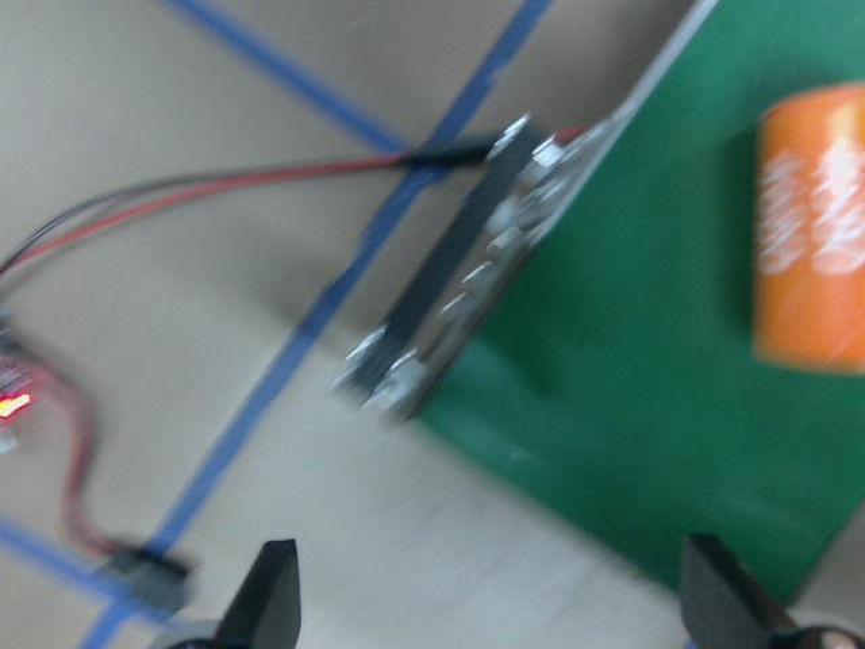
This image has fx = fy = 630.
end effector to the orange cylinder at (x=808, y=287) axial: 2.0 inches
left or right from the fingertips to the orange cylinder: Right
